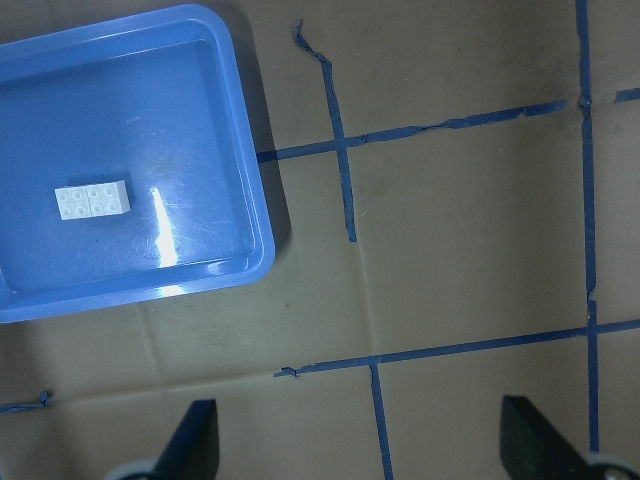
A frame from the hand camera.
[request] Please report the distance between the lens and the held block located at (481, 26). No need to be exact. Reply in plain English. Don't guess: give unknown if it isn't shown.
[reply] unknown
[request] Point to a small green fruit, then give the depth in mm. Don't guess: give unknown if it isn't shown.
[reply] unknown
